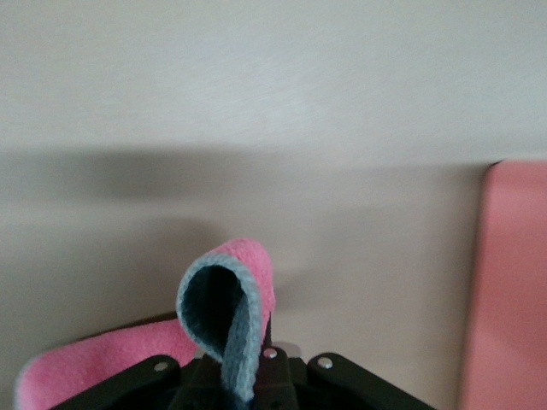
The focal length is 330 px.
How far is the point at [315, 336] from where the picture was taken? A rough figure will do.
238 millimeters
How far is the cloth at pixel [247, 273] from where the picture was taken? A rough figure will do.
110 millimeters
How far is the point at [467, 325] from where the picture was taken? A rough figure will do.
260 millimeters
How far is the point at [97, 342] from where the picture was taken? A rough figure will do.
199 millimeters
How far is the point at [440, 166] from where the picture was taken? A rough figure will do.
227 millimeters
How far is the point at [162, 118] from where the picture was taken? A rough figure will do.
190 millimeters
